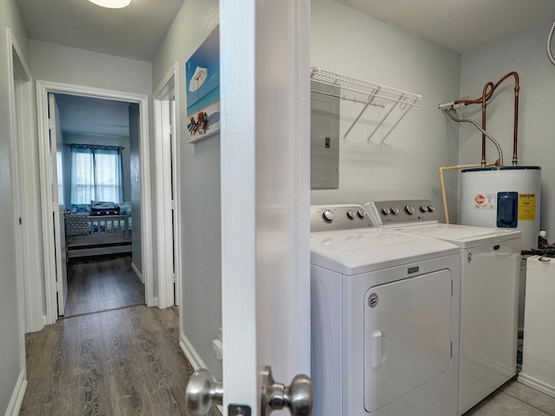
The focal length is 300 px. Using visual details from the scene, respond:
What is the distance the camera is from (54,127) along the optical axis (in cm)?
265

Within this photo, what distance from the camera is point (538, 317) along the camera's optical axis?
1717 millimetres

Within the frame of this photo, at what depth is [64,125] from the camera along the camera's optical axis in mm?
5704

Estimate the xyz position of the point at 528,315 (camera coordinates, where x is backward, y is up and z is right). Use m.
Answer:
(-1.76, -0.63, 1.46)

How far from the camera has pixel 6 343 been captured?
145cm

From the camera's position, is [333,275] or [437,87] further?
[437,87]

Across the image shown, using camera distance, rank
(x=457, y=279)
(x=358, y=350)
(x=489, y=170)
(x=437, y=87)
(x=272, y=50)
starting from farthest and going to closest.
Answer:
1. (x=437, y=87)
2. (x=489, y=170)
3. (x=457, y=279)
4. (x=358, y=350)
5. (x=272, y=50)

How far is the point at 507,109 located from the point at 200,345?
113 inches

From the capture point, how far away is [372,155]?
85.0 inches

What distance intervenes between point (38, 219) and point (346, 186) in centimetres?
254

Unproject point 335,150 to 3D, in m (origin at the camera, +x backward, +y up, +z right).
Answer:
(-1.97, 0.38, 0.39)

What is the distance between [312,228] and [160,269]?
1948mm

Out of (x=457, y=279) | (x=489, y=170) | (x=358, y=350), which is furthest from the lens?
(x=489, y=170)

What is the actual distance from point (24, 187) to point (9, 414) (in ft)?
5.46

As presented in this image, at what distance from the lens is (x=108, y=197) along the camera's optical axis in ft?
22.7

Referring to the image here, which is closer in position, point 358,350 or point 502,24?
point 358,350

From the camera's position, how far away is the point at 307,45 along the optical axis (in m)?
0.80

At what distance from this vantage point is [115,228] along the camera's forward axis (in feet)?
18.0

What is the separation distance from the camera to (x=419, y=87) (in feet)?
7.79

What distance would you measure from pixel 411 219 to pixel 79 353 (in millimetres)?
2486

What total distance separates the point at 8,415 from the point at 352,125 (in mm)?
2462

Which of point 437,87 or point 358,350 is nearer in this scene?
point 358,350

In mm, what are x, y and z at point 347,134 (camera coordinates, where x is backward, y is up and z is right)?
(-2032, 503, 480)
